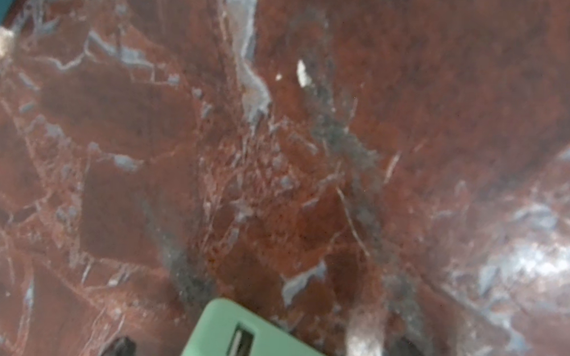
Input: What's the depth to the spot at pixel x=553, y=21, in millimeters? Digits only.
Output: 80
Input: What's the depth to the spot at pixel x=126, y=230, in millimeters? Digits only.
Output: 104
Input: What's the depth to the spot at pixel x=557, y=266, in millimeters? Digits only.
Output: 93
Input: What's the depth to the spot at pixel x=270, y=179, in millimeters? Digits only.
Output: 96
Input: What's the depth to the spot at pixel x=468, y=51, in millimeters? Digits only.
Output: 83
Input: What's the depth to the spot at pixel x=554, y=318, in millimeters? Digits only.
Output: 97
